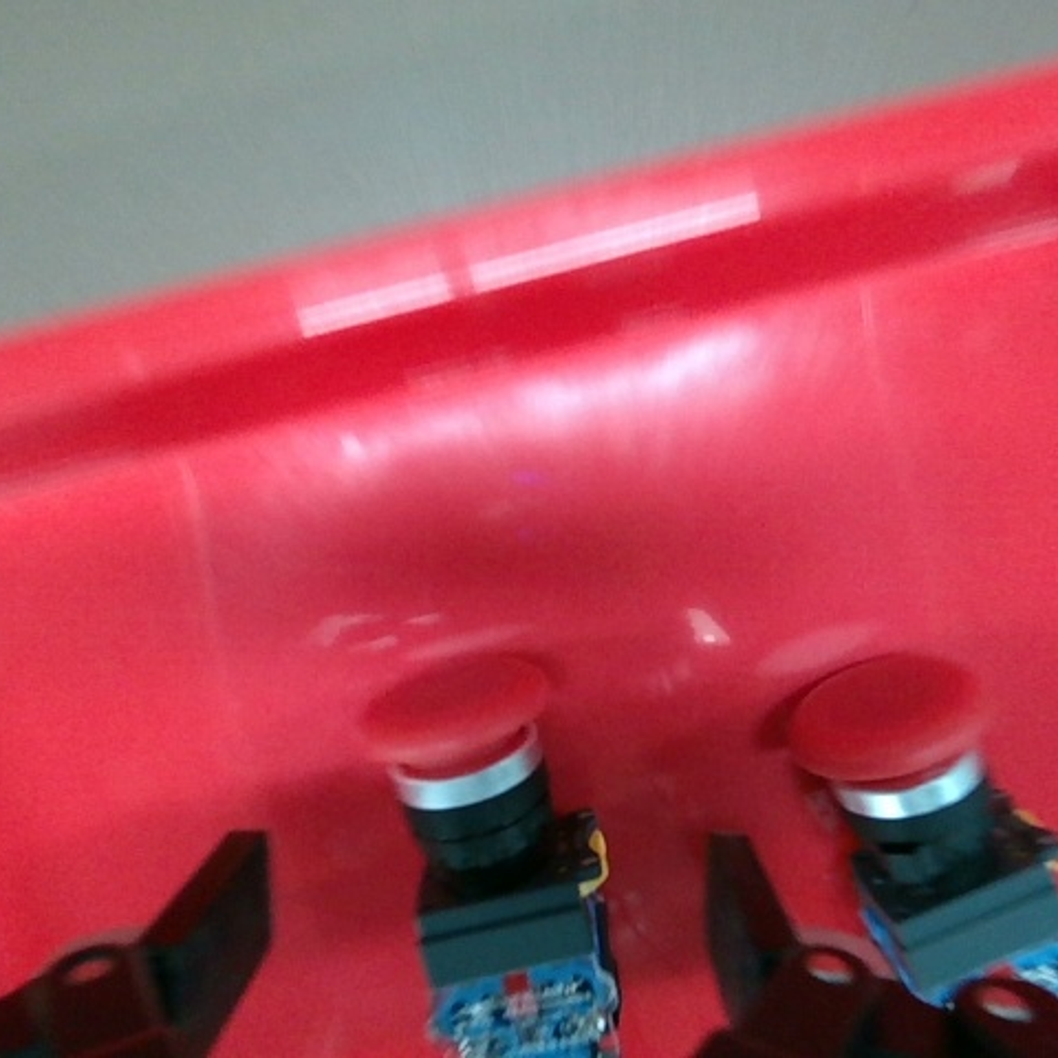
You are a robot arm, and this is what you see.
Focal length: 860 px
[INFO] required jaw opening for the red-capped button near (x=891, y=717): 3.7 centimetres
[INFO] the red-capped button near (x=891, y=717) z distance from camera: 16.1 centimetres
